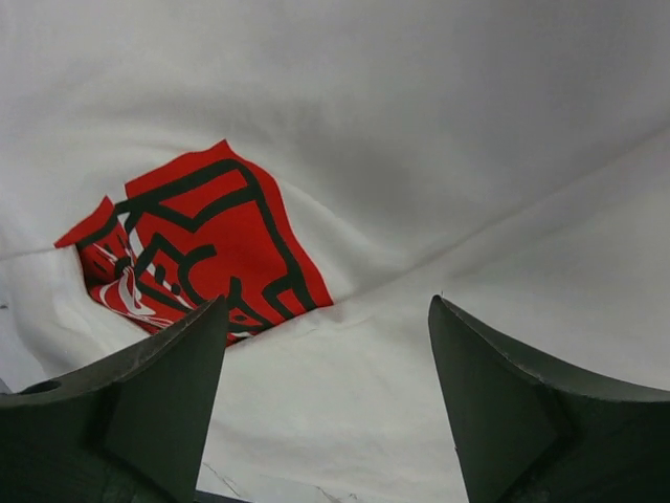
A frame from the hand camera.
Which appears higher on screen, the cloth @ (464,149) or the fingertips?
The cloth @ (464,149) is higher in the image.
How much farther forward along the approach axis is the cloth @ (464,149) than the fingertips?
0.039 meters forward.
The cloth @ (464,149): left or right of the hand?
Right for the cloth @ (464,149).
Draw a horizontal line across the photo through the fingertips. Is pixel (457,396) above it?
No.
